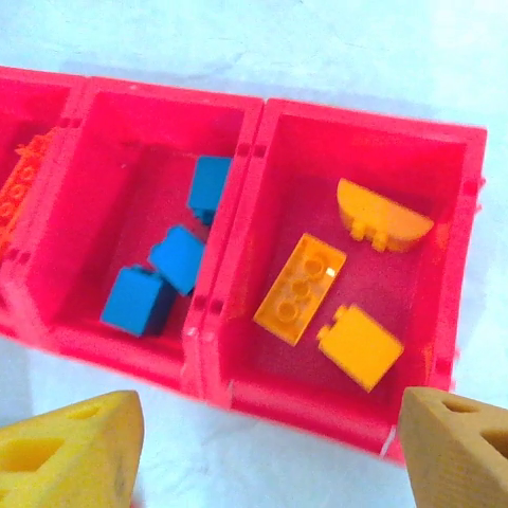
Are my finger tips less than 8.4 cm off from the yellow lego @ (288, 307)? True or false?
False.
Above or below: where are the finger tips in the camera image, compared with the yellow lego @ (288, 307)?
Below.
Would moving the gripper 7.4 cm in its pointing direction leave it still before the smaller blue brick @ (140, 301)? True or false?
True.
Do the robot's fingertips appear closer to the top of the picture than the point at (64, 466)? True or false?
True.
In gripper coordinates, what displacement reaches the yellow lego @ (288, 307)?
Right 1.3 cm; down 7.2 cm; forward 15.2 cm.
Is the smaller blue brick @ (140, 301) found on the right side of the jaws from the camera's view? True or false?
False.
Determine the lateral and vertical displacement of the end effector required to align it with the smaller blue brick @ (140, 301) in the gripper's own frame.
Left 8.3 cm; down 7.4 cm.
